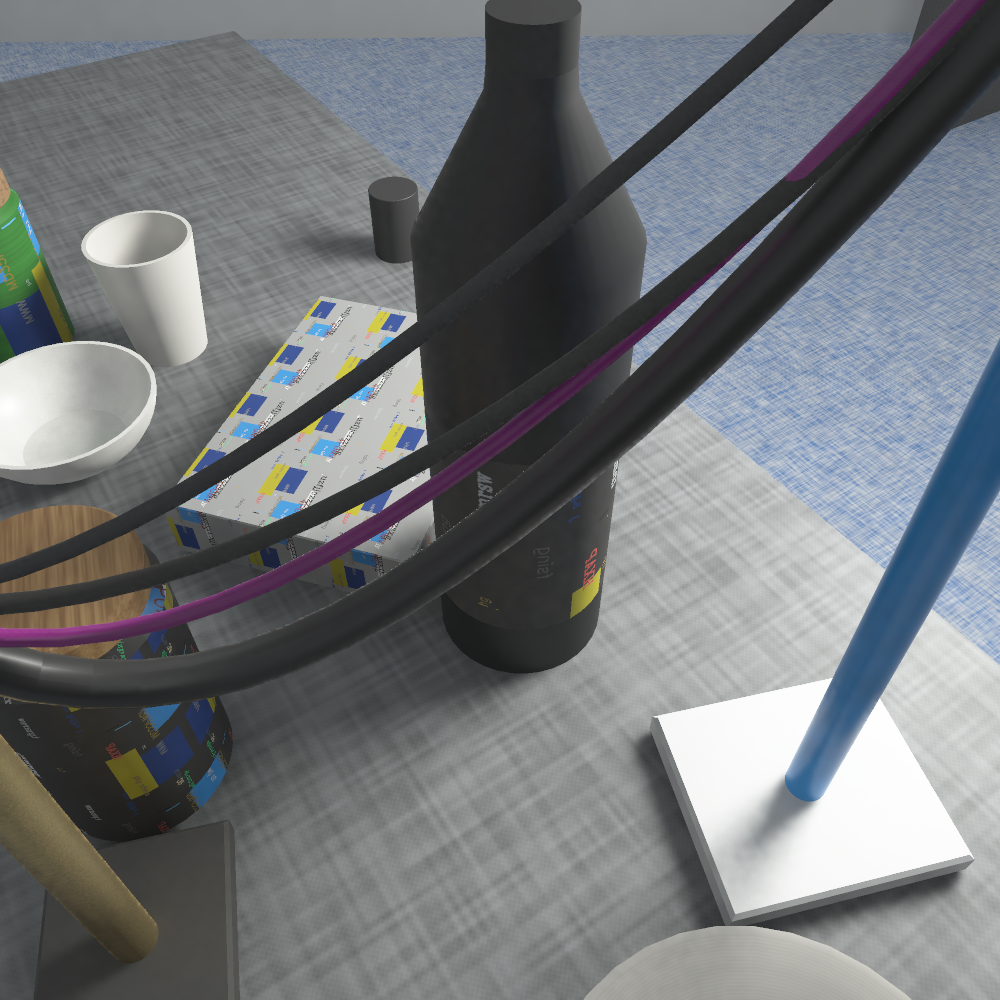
If I'm looking through this camera, how far away is the jar at (x=110, y=749), in cm? Number only.
Answer: 35.8
Estimate the distance from the camera to the cup at (x=151, y=287). Report lengths in cm. Number only.
Answer: 59.8
Need to know the nearer one: the spot at (x=218, y=944) or the spot at (x=536, y=73).
Answer: spot at (x=536, y=73)
How far is the jar at (x=110, y=749) located from the bottle at (x=524, y=327), in cm? Number only.
Answer: 23.1
What depth would a depth sensor at the camera report for the bottle at (x=524, y=327), in cm? Number only.
Answer: 31.6
camera to the bowl at (x=72, y=410) distance pls
Report lengths in cm. Number only.
Answer: 61.5
How far does the camera sit from the spot at (x=955, y=145), in cm? Number only.
Answer: 261.1
depth of the spot at (x=551, y=476)
Report lengths in cm. Number only.
Answer: 22.4
